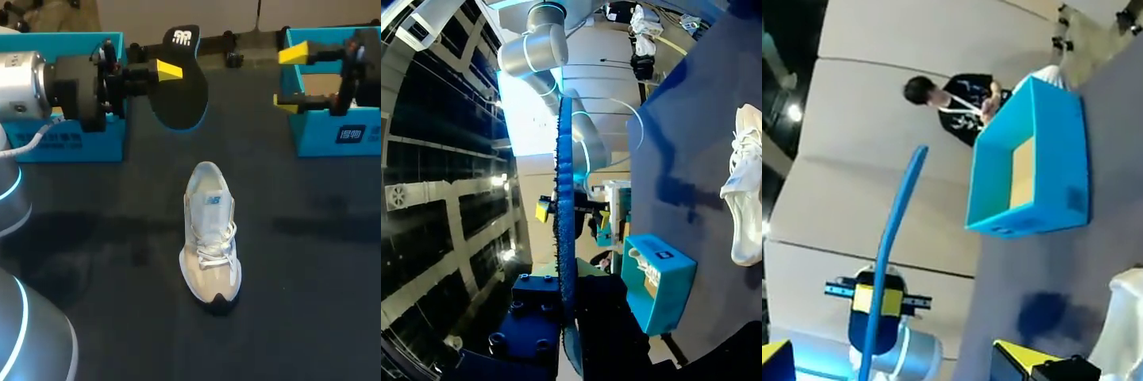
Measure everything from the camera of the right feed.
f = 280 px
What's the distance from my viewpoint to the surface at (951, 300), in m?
The surface at (951, 300) has a depth from the camera of 1.764 metres.
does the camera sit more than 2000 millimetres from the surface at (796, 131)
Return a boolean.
true
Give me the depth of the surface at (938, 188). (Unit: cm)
The surface at (938, 188) lies at roughly 203.0 centimetres from the camera.
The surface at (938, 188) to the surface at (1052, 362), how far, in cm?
A straight line from the surface at (938, 188) to the surface at (1052, 362) would be 195.8 centimetres long.
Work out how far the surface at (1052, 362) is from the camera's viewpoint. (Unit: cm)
Seen from the camera, the surface at (1052, 362) lies at a depth of 7.8 centimetres.
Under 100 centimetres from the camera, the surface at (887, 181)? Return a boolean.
false
